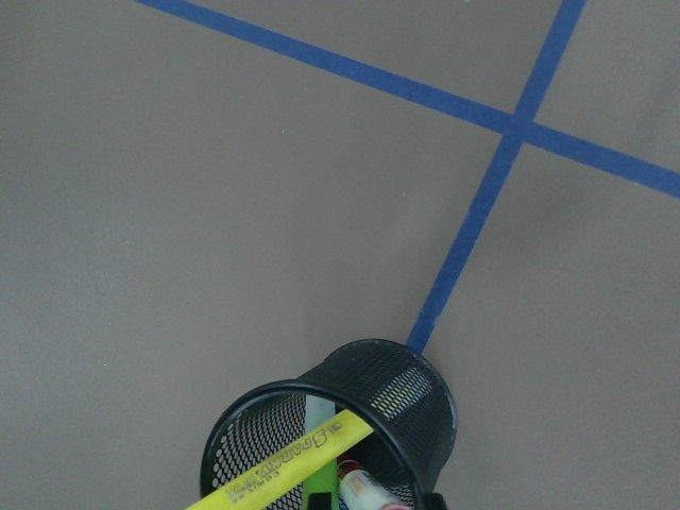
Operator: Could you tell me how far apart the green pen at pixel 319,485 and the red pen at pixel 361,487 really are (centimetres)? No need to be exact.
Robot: Approximately 2 cm
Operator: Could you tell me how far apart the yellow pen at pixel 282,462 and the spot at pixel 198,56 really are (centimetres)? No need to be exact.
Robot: Approximately 24 cm
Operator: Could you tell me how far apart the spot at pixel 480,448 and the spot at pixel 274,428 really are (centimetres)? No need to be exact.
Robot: Approximately 11 cm
